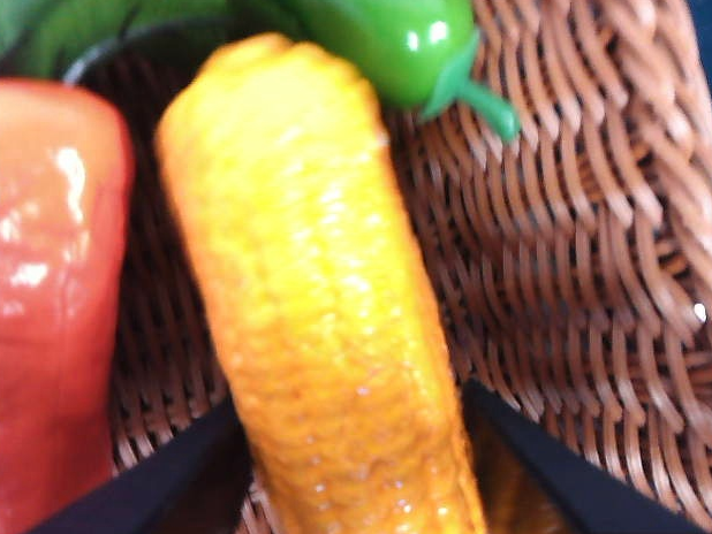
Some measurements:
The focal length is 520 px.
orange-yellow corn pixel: 330,315
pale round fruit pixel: Not in this picture
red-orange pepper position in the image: 43,281
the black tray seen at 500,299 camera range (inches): Black tray not visible
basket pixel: 561,281
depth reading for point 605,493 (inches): 3
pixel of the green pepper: 388,33
